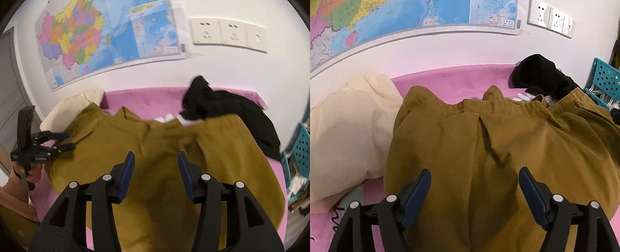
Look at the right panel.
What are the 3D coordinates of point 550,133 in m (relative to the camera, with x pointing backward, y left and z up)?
(-0.184, -0.127, -0.009)

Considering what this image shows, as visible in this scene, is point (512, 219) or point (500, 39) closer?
point (512, 219)

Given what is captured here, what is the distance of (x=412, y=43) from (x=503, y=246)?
382 mm

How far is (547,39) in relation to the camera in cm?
36.3

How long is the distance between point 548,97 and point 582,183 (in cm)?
26.3

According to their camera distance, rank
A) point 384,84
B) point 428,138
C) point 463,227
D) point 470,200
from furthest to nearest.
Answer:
point 384,84, point 428,138, point 470,200, point 463,227

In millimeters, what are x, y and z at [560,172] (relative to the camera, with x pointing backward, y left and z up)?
(-134, -114, -55)

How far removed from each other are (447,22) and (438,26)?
24 mm

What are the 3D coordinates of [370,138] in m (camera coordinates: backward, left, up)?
(-0.158, 0.126, -0.015)

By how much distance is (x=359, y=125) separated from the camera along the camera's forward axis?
0.157 m

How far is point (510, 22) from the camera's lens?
0.301 meters

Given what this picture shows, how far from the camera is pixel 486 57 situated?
36.0 centimetres

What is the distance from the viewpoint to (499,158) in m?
0.152

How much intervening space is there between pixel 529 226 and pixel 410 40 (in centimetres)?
38.2

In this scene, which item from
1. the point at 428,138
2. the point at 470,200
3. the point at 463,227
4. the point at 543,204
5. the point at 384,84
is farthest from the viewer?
the point at 384,84

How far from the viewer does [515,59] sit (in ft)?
1.278

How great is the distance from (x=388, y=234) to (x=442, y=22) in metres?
0.364

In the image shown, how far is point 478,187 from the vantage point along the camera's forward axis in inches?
5.15

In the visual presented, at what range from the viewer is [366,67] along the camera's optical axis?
26.0 cm

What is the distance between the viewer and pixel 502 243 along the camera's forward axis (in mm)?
85

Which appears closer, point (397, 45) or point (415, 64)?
point (397, 45)

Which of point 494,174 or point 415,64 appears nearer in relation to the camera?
point 494,174

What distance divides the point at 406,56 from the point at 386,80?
78 mm
